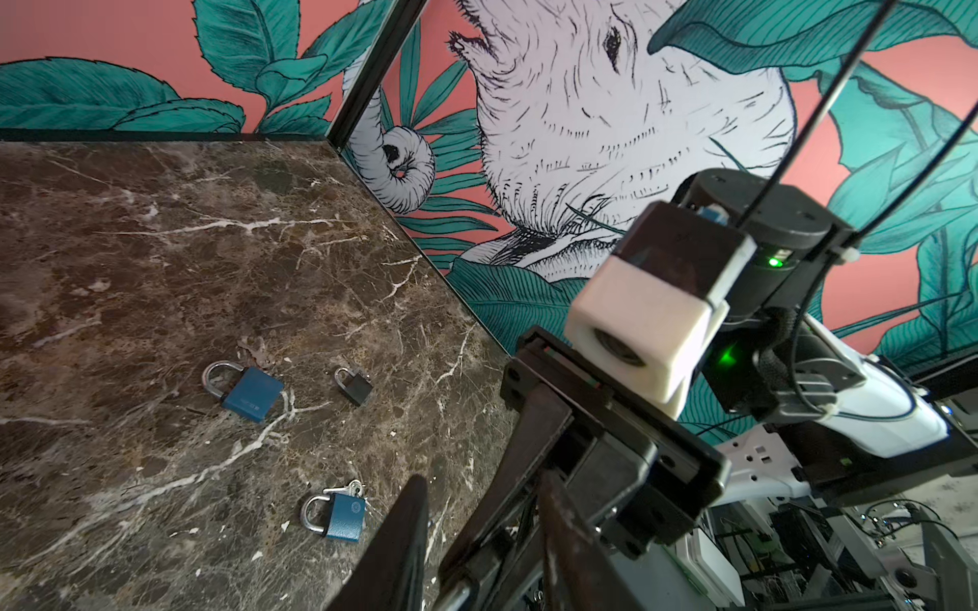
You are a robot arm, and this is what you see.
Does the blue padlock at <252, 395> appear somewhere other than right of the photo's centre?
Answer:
yes
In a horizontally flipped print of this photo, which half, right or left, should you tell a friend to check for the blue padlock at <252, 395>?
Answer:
right
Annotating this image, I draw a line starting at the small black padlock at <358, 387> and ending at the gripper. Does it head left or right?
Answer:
right
